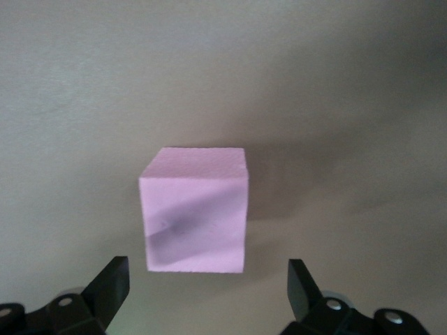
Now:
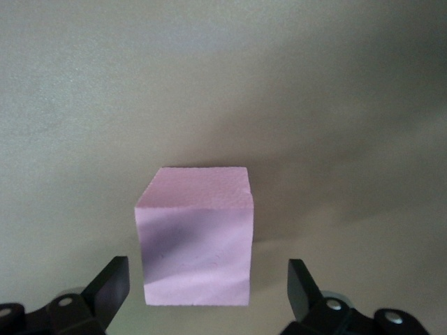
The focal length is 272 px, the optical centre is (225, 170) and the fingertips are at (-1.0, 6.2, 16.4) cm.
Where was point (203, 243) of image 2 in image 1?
[201, 212]
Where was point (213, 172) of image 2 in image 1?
[212, 152]
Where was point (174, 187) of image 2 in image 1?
[175, 162]
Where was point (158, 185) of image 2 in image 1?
[161, 161]
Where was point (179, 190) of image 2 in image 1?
[180, 165]
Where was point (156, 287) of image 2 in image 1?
[157, 254]
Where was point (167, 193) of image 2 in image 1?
[169, 167]
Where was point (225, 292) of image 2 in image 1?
[221, 260]
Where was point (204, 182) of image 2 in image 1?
[203, 159]
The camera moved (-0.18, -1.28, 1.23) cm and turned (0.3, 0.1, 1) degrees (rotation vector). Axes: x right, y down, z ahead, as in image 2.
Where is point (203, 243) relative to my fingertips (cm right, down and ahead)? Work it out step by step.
In image 1: (201, 212)
Lens distortion: small
With the camera's turn undone = (201, 212) rotated by (-0.3, -0.1, -1) degrees = (201, 214)
Shift in y = 214 - 243 = -29 px
Pixels from centre = 214 - 170 = 44 px
Depth = (focal length * move down - pixels from centre * move ahead) / shift = (272 * (-1.28) - 44 * 1.23) / (-29) = (-348.16 - 54.12) / (-29) = -402.28 / (-29) = 13.9 cm
Right of the camera = (x - centre x) * depth / focal length = (203 - 225) * 13.9 / 272 = -1.1 cm
Down from the camera = (y - centre y) * depth / focal length = (243 - 170) * 13.9 / 272 = 3.7 cm
From the fingertips = (right, down, depth) - fingertips = (-1.1, 3.7, 13.9) - (-1.0, 6.2, 16.4) = (-0.1, -2.5, -2.5) cm
Would the fingertips close on that exact spot? no
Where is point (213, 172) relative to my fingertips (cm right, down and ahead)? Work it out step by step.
In image 1: (212, 152)
Lens distortion: small
With the camera's turn undone = (212, 152) rotated by (-0.3, -0.1, -1) degrees = (211, 154)
Shift in y = 154 - 172 = -18 px
Pixels from centre = 154 - 170 = -16 px
Depth = (focal length * move down - pixels from centre * move ahead) / shift = (272 * (-1.28) - (-16) * 1.23) / (-18) = (-348.16 - (-19.68)) / (-18) = -328.48 / (-18) = 18.2 cm
Right of the camera = (x - centre x) * depth / focal length = (213 - 225) * 18.2 / 272 = -0.8 cm
Down from the camera = (y - centre y) * depth / focal length = (172 - 170) * 18.2 / 272 = 0.1 cm
From the fingertips = (right, down, depth) - fingertips = (-0.8, 0.1, 18.2) - (-1.0, 6.2, 16.4) = (0.2, -6.1, 1.8) cm
Would the fingertips close on that exact spot? no
